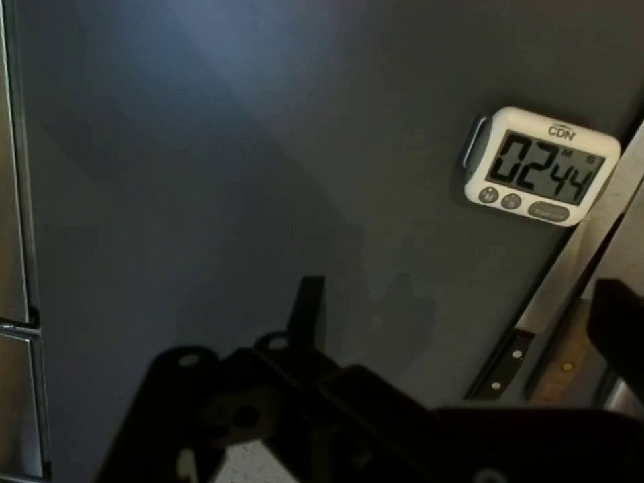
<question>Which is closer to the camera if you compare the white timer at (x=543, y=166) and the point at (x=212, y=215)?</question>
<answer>The white timer, it seems.</answer>
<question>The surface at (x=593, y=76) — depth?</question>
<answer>Around 27.7 cm.</answer>
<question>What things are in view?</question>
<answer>A digital timer, knives, a dark grey surface, metal edges at the left and a black gripper are in view.</answer>
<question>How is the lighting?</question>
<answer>The lighting is dim, with a soft bluish glow near the top.</answer>
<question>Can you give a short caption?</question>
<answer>A robot gripper hovers over a dark surface with a digital timer and knives at the right.</answer>
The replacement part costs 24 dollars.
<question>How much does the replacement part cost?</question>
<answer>The replacement part costs 24 dollars.</answer>
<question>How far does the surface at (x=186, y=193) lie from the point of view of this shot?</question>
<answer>The surface at (x=186, y=193) sits about 35.4 cm away.</answer>
